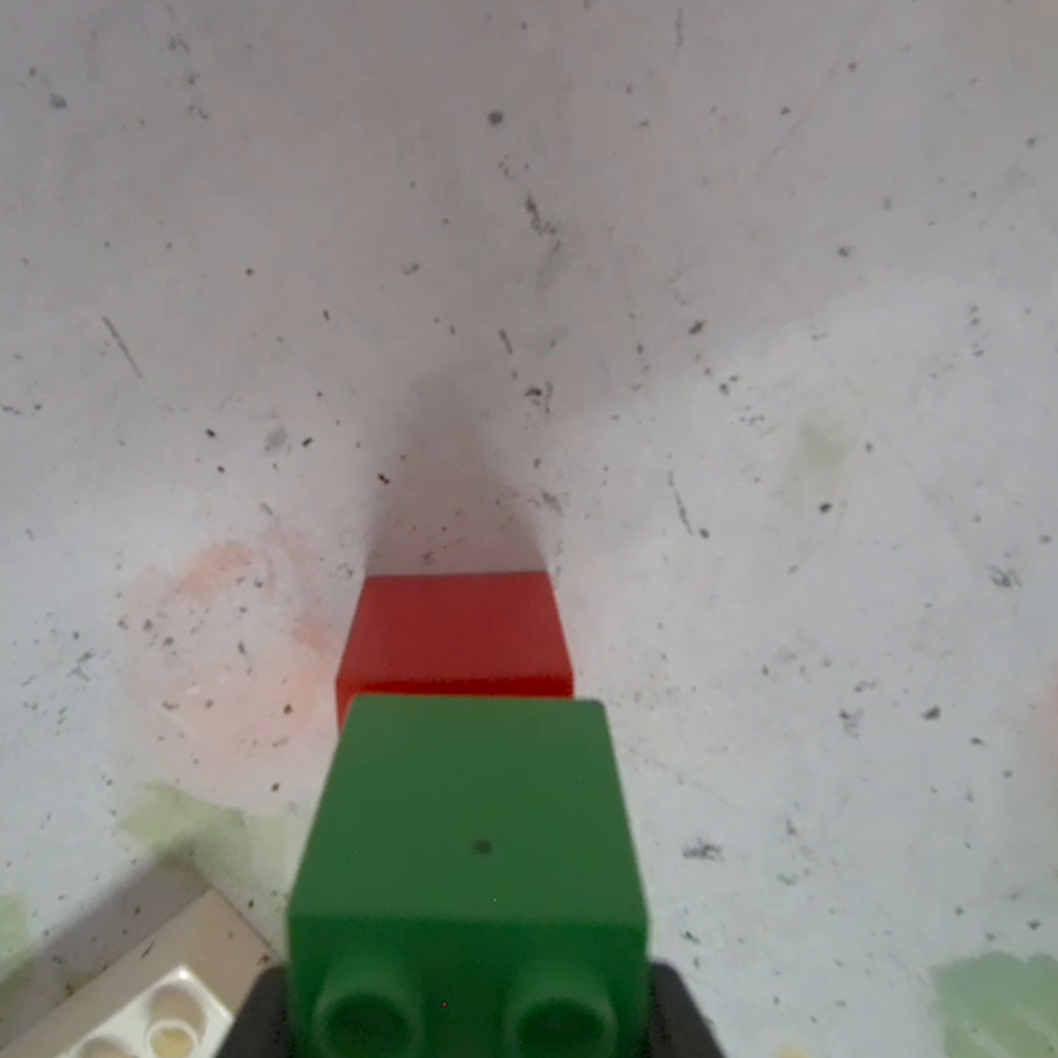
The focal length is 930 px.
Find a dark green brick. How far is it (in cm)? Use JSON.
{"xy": [471, 972], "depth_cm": 8.0}
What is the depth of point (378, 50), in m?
0.14
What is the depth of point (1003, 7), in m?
0.14
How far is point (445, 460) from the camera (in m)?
0.15
